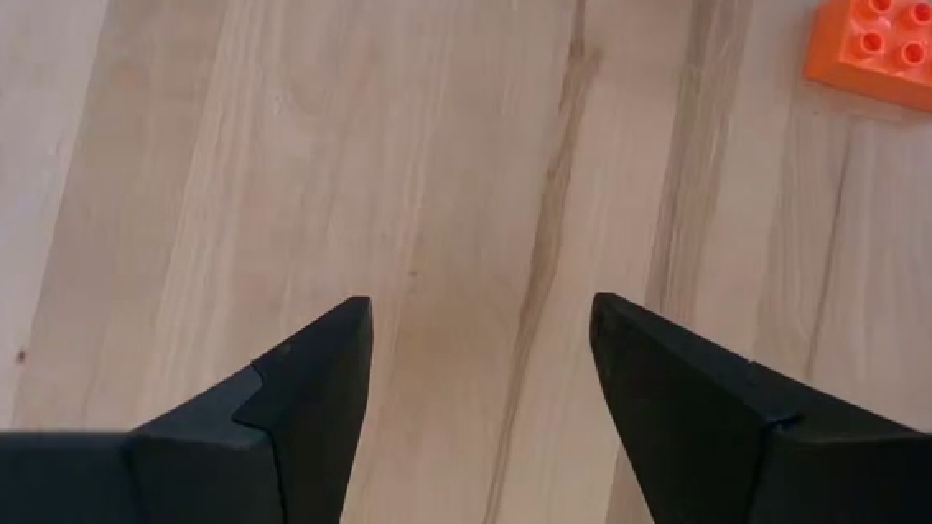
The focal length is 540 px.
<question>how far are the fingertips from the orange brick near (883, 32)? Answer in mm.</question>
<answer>The gap is 206 millimetres.</answer>
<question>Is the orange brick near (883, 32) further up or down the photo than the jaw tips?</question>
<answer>In the photo, the orange brick near (883, 32) appears further up.</answer>
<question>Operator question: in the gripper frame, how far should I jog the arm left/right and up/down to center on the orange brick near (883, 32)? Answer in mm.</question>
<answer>Shift 159 millimetres to the right and 59 millimetres up.</answer>
